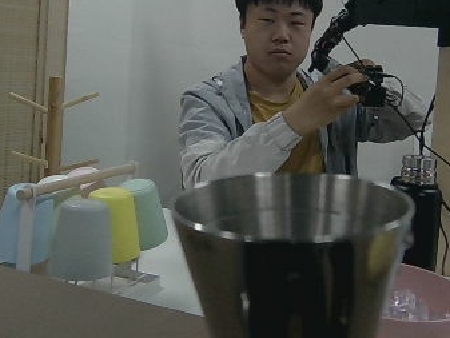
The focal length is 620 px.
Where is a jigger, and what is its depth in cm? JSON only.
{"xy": [291, 255], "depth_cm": 14.1}
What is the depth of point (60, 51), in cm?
217.9
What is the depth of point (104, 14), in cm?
278.2
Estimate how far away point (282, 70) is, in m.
1.42
